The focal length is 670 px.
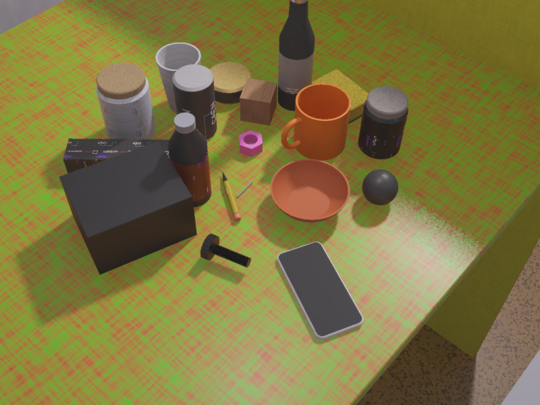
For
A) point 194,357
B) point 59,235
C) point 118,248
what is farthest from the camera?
point 59,235

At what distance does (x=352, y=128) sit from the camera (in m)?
1.179

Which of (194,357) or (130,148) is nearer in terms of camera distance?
(194,357)

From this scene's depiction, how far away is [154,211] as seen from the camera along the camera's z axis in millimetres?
939

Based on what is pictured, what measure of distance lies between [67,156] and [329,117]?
44.3cm

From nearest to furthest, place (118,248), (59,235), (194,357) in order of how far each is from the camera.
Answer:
(194,357) → (118,248) → (59,235)

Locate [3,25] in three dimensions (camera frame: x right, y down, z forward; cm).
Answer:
(-85.8, -56.8, 215.2)

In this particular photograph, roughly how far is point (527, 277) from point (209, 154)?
1371 mm

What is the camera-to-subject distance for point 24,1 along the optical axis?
216.5cm

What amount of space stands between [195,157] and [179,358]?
0.287 m

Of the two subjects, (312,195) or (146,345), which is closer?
(146,345)

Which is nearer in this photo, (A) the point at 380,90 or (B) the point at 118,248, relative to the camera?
(B) the point at 118,248

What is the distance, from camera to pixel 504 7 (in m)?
1.203

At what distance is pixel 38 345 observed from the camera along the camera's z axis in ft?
2.977

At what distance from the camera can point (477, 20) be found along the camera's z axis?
4.126 ft

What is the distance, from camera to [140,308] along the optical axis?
3.100 ft

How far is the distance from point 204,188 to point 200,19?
1.605ft

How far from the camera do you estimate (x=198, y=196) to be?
1.045 metres

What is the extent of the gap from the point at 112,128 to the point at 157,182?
193 millimetres

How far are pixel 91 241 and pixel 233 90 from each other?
1.353 ft

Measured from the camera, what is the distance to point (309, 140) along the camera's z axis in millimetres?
1099

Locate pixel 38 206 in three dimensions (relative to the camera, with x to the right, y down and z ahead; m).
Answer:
(-0.367, 0.007, 1.060)

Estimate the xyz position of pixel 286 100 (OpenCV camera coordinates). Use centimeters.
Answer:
(2.9, -18.1, 119.2)
